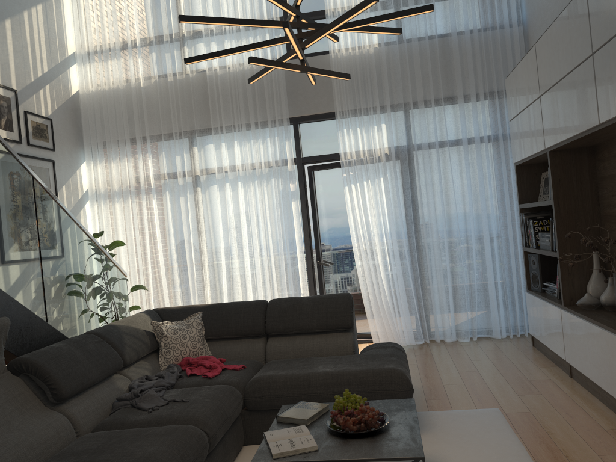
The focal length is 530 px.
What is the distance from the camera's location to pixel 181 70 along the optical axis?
570 centimetres

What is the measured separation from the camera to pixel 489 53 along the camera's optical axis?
5358mm

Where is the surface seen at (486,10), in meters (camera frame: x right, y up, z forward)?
(1.76, 2.17, 5.25)

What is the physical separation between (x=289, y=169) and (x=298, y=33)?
123 inches

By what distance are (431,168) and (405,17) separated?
3269 millimetres

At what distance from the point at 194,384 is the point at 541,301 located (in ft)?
9.52

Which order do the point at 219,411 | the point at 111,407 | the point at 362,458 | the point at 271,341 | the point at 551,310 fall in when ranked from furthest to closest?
1. the point at 551,310
2. the point at 271,341
3. the point at 111,407
4. the point at 219,411
5. the point at 362,458

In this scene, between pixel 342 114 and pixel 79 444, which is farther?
pixel 342 114

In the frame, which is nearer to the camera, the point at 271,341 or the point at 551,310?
the point at 271,341

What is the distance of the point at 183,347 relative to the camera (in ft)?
12.3

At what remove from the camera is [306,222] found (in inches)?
227

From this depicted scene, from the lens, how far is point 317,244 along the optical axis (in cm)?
597

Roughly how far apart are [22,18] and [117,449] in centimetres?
456

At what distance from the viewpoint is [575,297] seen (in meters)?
3.90

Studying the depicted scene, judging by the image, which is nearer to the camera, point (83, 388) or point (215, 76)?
point (83, 388)

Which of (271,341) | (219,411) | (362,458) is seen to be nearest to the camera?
(362,458)

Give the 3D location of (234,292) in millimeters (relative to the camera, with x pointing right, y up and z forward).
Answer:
(-796, -666, 5762)

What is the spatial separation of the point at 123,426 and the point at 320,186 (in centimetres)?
380

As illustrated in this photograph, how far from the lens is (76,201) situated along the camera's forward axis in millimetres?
5748

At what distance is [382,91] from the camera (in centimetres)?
550

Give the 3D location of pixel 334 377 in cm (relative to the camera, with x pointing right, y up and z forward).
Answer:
(16, -86, 314)

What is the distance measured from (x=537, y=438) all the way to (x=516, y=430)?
5.8 inches

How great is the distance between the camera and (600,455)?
2.67 m
